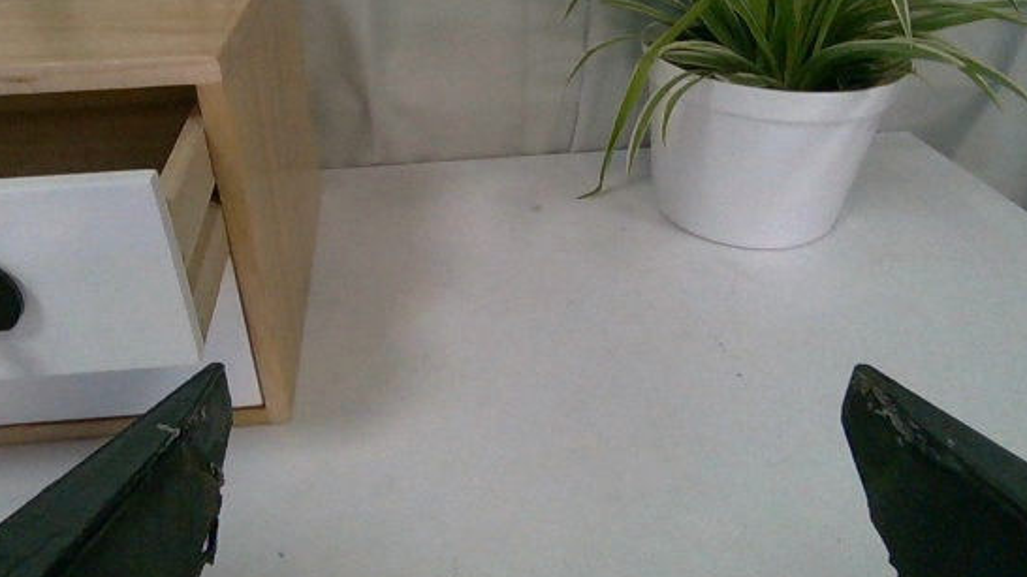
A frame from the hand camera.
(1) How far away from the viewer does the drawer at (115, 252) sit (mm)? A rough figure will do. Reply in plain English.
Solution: About 246 mm.
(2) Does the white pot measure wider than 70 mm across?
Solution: yes
